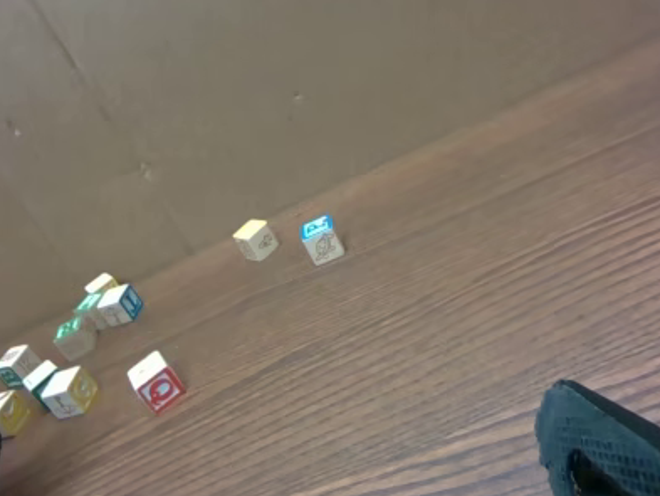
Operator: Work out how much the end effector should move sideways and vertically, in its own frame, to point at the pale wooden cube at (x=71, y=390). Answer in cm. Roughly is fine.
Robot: 18 cm to the left and 27 cm down
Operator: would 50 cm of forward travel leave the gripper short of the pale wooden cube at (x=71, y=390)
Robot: no
